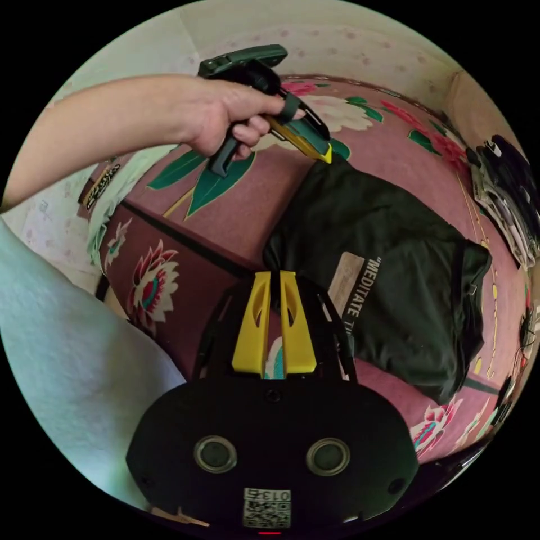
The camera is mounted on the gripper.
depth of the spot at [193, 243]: About 0.315 m
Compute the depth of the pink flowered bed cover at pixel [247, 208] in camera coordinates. About 0.316 m
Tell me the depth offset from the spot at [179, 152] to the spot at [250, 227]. About -0.178 m
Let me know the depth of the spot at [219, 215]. About 0.324 m
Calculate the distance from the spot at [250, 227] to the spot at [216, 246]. About 0.077 m
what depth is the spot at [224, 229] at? About 0.311 m
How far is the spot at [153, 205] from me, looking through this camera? About 0.396 m
